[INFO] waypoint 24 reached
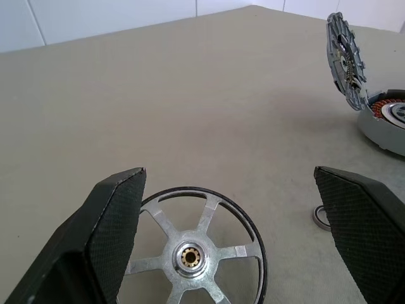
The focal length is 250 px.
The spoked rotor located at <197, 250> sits 10 cm from the camera.
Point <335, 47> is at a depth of 18 cm.
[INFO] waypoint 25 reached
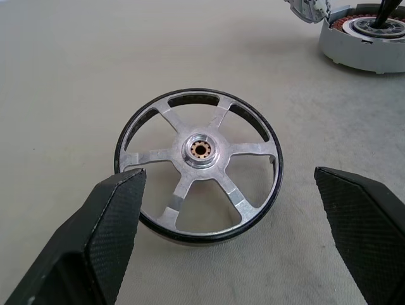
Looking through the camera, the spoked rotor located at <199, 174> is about 9 cm away.
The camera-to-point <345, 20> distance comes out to 19 cm.
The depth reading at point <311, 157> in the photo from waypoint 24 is 19 cm.
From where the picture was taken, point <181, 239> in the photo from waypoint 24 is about 10 cm away.
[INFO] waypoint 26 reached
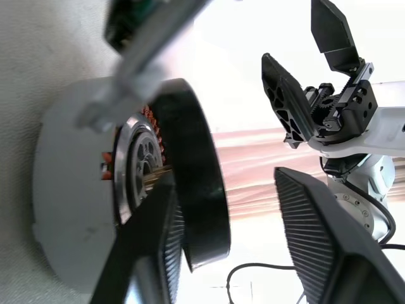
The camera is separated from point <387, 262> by 6 cm.
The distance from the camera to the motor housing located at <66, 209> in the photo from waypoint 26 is 9 cm.
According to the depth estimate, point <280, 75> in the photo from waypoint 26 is 16 cm from the camera.
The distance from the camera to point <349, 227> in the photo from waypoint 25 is 8 cm.
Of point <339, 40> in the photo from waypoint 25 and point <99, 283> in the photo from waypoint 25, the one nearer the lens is point <99, 283> in the photo from waypoint 25.
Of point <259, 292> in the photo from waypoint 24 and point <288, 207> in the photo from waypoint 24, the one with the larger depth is point <288, 207> in the photo from waypoint 24.
